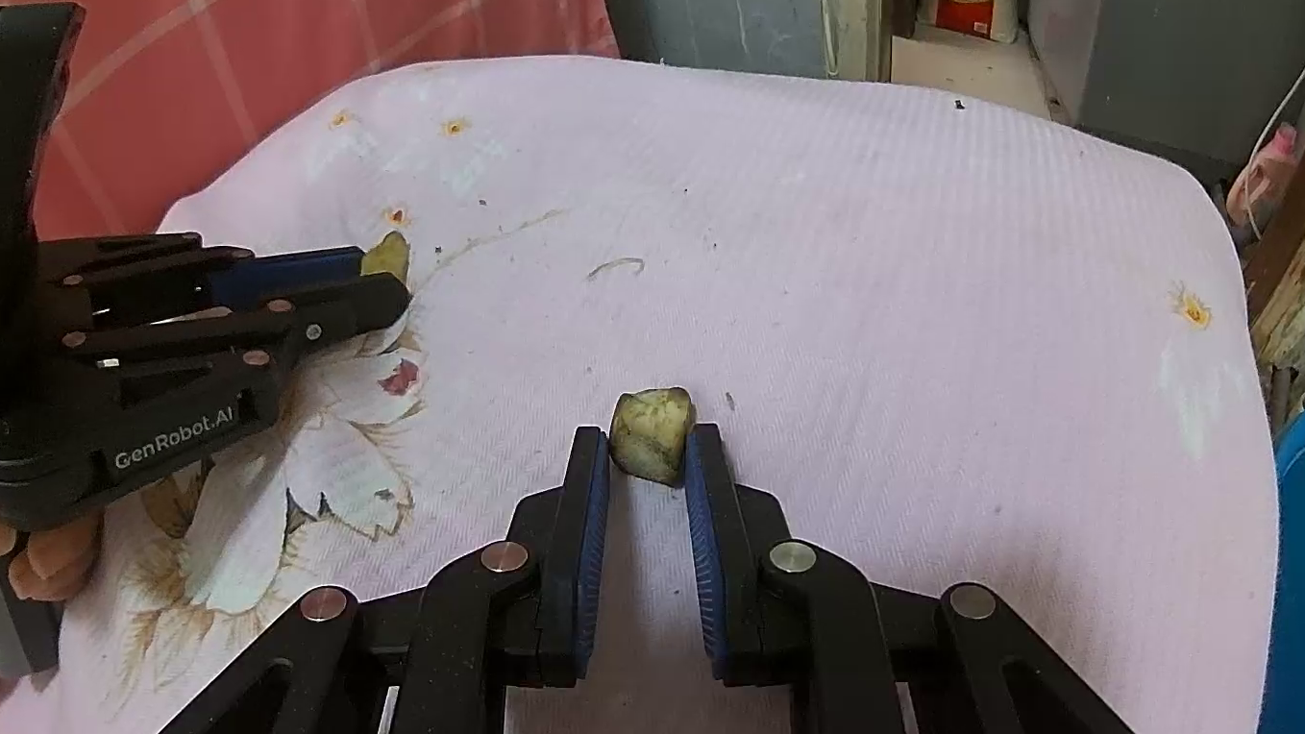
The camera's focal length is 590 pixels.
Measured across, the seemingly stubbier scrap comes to 0.6 inches.
